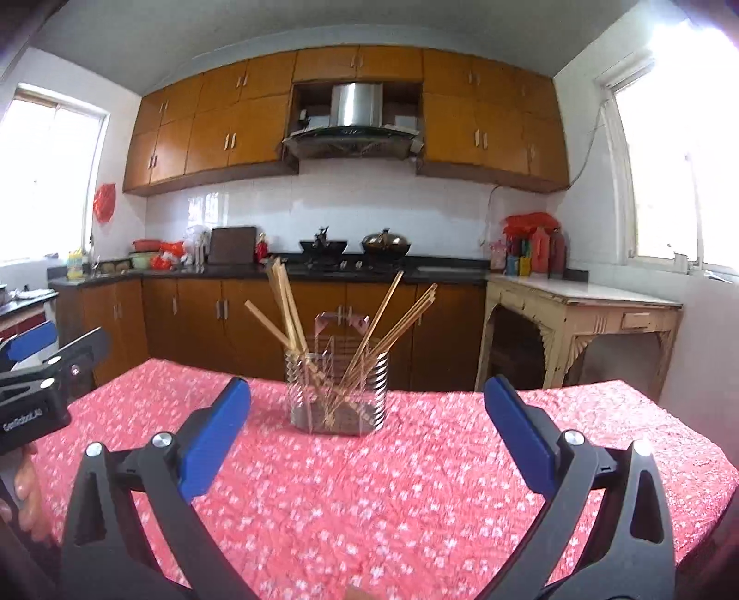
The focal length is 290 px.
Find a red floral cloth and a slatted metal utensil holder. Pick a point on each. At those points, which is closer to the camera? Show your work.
Red floral cloth: pixel (421, 507), depth ≈ 24.5 cm
Slatted metal utensil holder: pixel (322, 407), depth ≈ 38.3 cm
Comparison: 24.5 < 38.3
Answer: red floral cloth
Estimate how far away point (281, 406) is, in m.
0.444
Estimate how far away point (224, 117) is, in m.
1.492
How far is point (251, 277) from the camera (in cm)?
148.0
